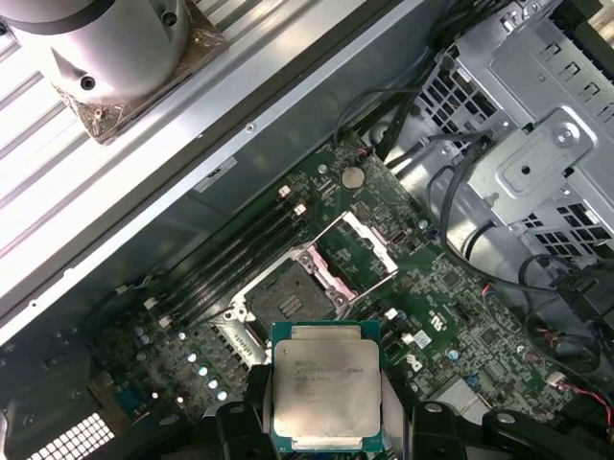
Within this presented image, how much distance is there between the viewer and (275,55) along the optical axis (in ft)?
1.213

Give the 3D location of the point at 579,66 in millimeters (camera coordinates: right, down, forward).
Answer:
(188, -115, 257)

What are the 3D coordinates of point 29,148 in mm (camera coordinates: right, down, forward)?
(-272, -85, 371)

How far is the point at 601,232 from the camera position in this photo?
0.262 metres

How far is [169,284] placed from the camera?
333mm

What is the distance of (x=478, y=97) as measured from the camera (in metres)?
0.272

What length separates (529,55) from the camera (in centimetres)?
25.9

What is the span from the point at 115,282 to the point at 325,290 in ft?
0.538

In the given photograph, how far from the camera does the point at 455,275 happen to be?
1.082 feet

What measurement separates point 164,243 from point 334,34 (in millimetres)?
181

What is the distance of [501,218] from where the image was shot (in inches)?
9.92

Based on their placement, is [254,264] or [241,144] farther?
[254,264]

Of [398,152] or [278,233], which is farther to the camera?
[398,152]

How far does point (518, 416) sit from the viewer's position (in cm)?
10.5

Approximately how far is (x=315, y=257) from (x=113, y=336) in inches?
7.48

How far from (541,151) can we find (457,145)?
0.092 metres

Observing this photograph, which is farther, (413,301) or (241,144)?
(413,301)

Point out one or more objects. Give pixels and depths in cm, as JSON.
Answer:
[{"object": "cpu cover", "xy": [354, 250], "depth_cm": 33.3}]
